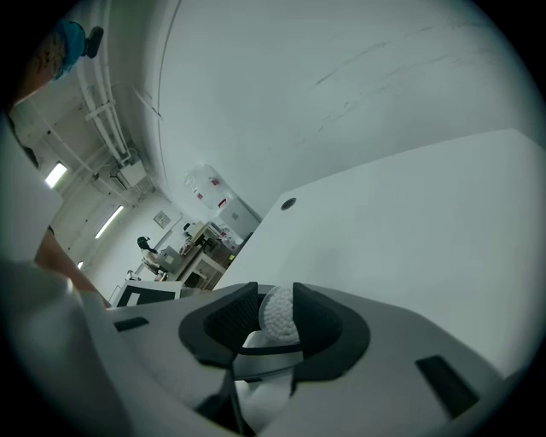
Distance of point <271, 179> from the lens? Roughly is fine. 0.89 meters
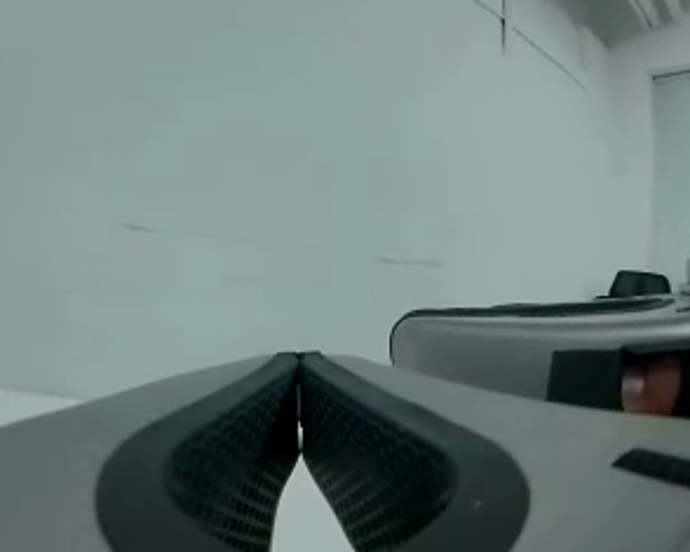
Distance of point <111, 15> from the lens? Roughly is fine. 0.55 meters
